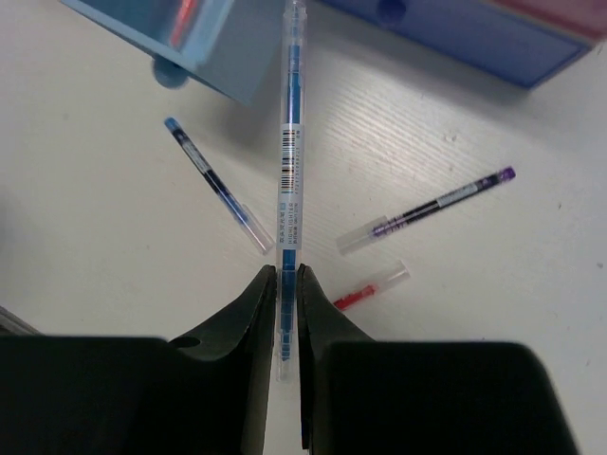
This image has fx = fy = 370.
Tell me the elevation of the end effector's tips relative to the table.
15.8 centimetres.
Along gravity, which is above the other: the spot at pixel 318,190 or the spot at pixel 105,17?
The spot at pixel 105,17.
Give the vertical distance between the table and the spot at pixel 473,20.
5.8 centimetres.
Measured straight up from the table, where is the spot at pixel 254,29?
12.6 centimetres.
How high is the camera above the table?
30.2 centimetres.
